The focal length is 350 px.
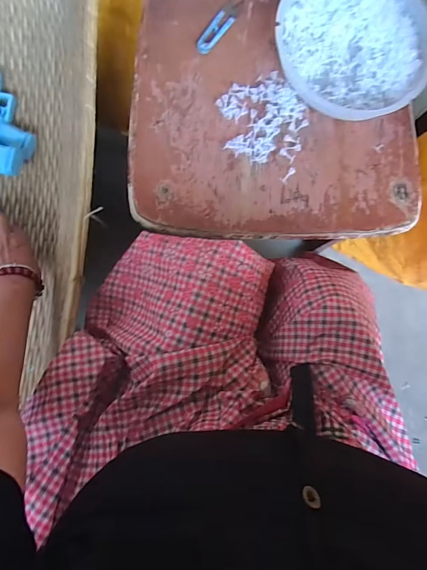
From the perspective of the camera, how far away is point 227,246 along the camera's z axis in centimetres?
40.1

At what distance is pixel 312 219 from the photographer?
48.4cm

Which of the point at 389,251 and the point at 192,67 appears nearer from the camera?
the point at 192,67

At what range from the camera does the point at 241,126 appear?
484 millimetres

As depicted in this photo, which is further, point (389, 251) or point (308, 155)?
point (389, 251)

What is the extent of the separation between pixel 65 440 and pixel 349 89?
588 mm

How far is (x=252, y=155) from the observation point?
1.575 ft

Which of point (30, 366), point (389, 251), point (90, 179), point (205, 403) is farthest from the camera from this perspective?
point (389, 251)

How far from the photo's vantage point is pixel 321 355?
1.332ft

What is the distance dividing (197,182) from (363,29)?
1.079 ft

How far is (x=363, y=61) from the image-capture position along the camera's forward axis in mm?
490

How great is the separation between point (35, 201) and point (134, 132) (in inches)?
9.58

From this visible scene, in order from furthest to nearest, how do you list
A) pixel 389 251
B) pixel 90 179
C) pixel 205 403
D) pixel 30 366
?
pixel 389 251 → pixel 30 366 → pixel 90 179 → pixel 205 403

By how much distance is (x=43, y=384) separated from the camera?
1.337ft

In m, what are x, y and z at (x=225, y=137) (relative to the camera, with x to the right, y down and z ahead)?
(0.017, -0.206, 0.482)

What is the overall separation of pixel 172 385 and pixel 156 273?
5.47 inches

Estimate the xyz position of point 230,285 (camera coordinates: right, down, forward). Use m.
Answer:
(0.020, 0.000, 0.406)

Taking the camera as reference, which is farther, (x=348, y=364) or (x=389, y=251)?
(x=389, y=251)

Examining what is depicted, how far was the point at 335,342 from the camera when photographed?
0.41m

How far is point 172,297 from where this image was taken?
0.41 metres

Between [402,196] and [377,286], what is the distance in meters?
0.47

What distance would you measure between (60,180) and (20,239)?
14.0cm

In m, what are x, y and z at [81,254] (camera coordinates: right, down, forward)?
(-0.164, -0.039, 0.440)
